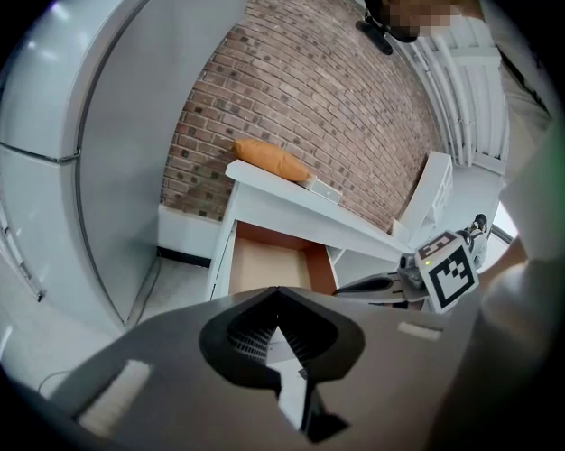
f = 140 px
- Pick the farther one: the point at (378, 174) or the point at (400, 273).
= point at (378, 174)
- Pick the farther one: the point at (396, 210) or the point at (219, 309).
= point at (396, 210)
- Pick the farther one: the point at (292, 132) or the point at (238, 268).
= point at (292, 132)
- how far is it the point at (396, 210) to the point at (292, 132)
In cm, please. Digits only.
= 155
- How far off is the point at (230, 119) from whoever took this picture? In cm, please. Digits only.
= 56
